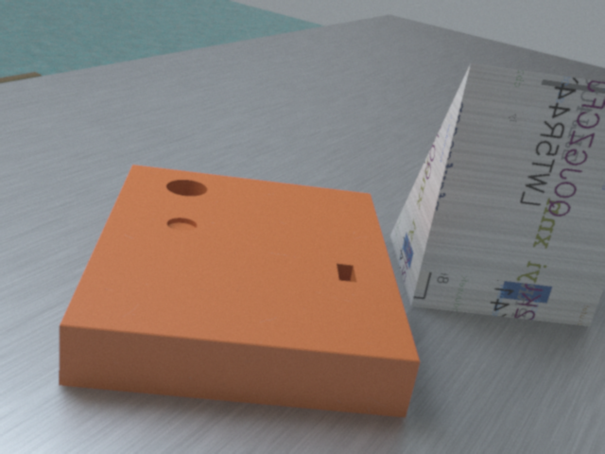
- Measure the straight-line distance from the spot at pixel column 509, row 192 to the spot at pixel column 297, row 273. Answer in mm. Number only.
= 122
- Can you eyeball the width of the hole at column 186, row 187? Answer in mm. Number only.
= 25
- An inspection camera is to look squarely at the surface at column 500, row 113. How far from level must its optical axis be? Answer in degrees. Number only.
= 0
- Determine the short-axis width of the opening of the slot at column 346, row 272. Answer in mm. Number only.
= 9
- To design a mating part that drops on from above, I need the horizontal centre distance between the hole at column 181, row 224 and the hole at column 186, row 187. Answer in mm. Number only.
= 50
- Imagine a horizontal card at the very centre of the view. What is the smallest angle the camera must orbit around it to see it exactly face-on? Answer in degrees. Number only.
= 65
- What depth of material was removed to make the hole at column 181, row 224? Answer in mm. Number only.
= 3
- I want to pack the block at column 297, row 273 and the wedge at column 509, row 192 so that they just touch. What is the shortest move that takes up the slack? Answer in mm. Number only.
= 19
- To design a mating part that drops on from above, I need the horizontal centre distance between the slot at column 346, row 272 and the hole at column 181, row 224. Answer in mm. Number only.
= 95
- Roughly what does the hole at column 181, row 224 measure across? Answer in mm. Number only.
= 17
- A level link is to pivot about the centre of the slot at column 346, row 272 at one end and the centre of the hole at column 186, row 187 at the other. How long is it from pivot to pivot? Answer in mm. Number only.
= 124
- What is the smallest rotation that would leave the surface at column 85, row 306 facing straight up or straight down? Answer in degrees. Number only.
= 0
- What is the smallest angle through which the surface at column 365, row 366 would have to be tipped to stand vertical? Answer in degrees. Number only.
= 0
